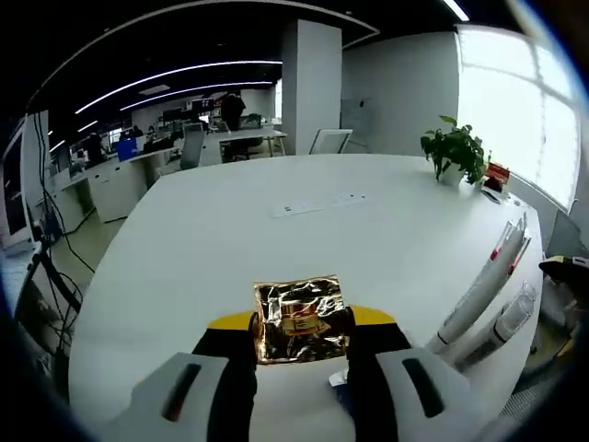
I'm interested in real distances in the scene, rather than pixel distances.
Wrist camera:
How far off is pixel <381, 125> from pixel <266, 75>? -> 439.9 centimeters
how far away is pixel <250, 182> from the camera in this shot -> 64.0 centimeters
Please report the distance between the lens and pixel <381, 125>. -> 264.4 centimeters
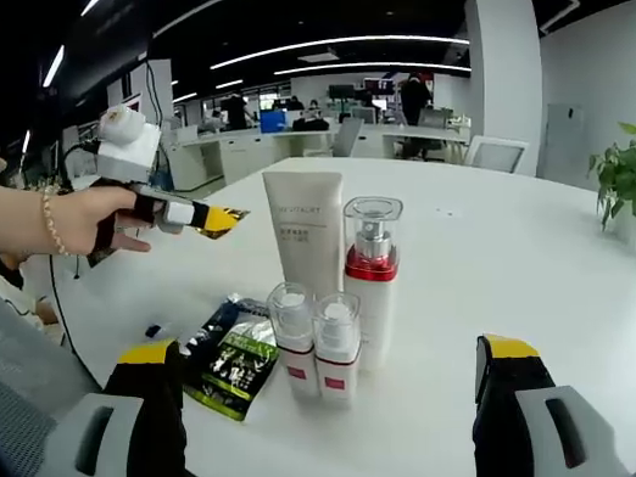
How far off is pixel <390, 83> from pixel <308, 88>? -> 212.5 centimeters
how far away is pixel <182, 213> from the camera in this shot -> 24.5 centimeters
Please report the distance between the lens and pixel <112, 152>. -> 17.9 centimeters
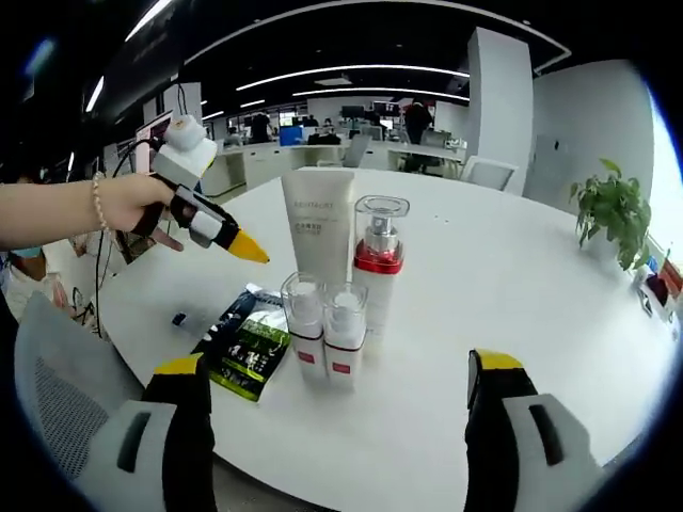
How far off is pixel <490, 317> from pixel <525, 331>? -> 6.6 centimeters
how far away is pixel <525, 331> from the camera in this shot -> 23.0 centimeters
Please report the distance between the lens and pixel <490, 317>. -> 26.4 centimeters
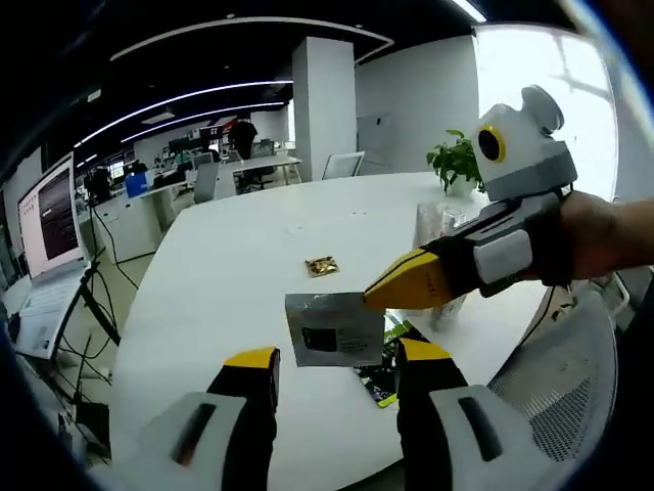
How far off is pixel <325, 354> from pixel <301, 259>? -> 36.4 centimeters
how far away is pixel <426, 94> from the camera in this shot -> 221.9 centimeters
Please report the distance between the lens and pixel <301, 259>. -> 49.5 centimeters
